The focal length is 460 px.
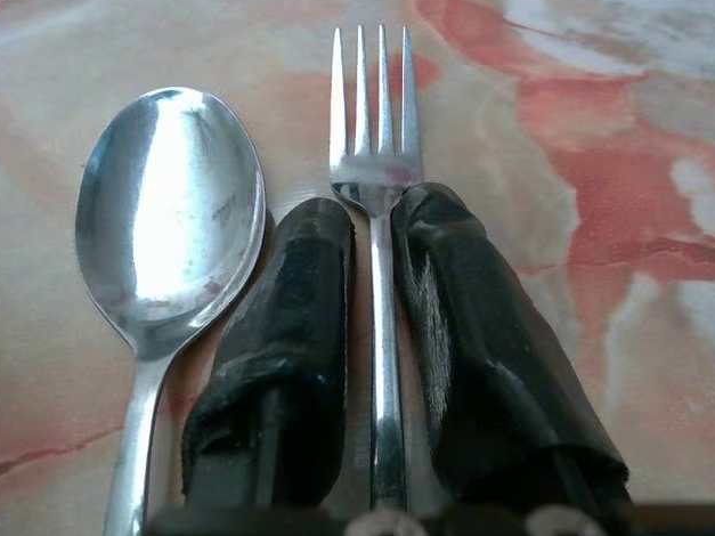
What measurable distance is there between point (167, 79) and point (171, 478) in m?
0.12

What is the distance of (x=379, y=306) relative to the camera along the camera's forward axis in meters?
0.10

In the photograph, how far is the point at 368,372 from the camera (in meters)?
0.09

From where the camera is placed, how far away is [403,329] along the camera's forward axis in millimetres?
100

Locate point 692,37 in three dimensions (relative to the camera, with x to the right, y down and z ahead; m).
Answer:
(0.112, -0.077, 0.154)

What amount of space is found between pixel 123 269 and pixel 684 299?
0.391 feet

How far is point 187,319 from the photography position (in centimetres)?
9.1

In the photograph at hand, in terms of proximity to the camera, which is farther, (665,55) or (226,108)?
(665,55)

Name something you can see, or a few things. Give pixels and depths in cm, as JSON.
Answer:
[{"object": "spoon", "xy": [168, 210], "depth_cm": 9.8}]

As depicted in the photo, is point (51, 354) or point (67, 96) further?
point (67, 96)

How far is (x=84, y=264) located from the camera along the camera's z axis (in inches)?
3.87

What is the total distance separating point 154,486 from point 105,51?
14.2 cm

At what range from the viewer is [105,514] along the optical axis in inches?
3.05

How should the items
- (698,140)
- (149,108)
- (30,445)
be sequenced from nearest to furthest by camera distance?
(30,445), (149,108), (698,140)

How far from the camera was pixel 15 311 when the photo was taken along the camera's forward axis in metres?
0.10

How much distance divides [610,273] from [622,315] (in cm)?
1.0

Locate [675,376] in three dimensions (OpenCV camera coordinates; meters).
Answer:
(0.062, 0.021, 0.090)

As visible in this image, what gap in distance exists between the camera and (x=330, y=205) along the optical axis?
0.360ft
